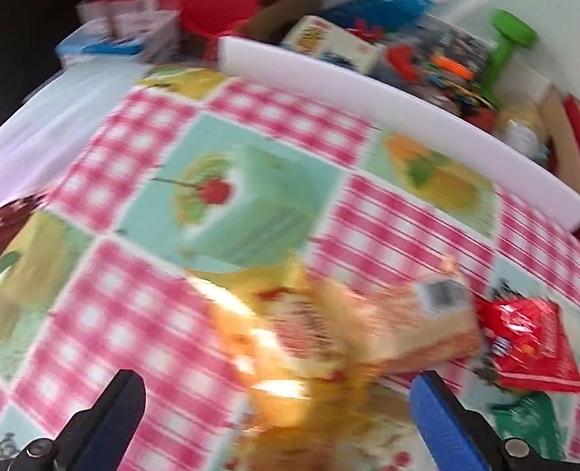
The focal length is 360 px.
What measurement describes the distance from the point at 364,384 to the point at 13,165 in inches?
12.10

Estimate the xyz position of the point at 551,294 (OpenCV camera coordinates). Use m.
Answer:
(0.207, 0.039, 0.225)

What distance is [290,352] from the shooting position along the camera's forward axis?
5.39 inches

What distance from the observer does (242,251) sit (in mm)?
213

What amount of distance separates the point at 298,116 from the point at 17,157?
0.782 feet

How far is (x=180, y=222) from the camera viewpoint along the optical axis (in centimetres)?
21.6

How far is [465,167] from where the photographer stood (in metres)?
0.28

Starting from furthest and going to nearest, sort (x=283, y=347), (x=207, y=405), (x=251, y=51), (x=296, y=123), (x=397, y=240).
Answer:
(x=251, y=51)
(x=296, y=123)
(x=397, y=240)
(x=207, y=405)
(x=283, y=347)

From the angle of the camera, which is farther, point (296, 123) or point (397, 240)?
point (296, 123)

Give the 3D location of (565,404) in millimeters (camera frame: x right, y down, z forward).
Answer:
(210, 118, 186)

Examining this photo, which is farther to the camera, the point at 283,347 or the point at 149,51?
the point at 149,51

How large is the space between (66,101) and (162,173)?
170 millimetres

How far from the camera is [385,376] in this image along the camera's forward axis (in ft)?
0.61

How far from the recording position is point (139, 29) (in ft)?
1.20

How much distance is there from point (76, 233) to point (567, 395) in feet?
1.22

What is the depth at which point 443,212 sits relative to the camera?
9.50 inches

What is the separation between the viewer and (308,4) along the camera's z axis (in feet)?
1.49

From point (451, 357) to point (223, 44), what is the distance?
12.93 inches

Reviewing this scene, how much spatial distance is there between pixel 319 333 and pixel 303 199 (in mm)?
105

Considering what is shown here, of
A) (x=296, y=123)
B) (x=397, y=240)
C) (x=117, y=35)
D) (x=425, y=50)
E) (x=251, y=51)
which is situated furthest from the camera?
(x=425, y=50)

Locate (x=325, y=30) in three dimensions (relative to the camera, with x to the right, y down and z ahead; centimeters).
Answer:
(4.4, -24.7, 37.8)

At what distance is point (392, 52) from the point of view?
1.327 feet

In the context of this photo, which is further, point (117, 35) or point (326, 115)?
point (117, 35)
